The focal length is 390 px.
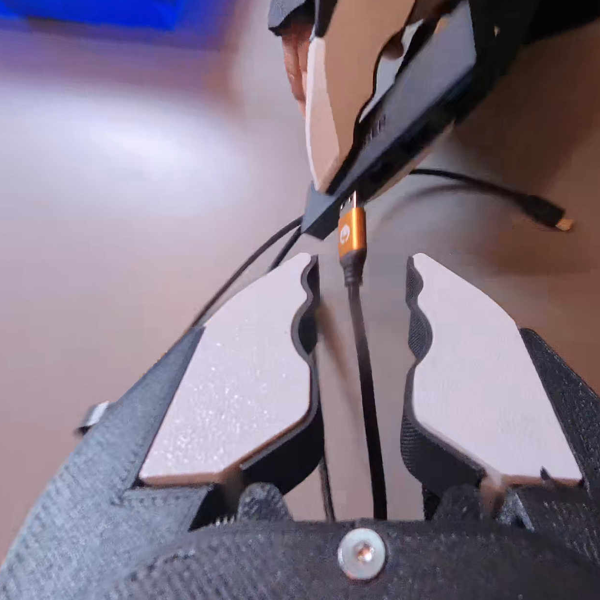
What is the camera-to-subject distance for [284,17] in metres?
0.158

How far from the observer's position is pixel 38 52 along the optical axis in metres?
0.331

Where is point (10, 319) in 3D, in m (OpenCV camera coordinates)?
(-0.182, 0.011, 0.292)

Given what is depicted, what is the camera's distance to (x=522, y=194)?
21.5cm

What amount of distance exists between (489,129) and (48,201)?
302 millimetres

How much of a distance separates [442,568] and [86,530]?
0.049m

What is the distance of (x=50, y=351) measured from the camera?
28.0 centimetres

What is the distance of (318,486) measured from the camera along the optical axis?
220 millimetres

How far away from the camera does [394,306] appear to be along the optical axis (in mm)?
225

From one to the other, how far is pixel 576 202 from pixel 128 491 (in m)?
0.252

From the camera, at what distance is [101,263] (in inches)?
11.12

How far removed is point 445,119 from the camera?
114 mm

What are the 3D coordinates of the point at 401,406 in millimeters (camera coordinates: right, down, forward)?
(59, 59, 215)

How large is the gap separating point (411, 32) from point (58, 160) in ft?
0.864

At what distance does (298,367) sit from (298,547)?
3.7 centimetres

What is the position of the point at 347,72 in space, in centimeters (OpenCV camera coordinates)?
(1.9, -8.5, 14.2)

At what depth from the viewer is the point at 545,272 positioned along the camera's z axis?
205mm
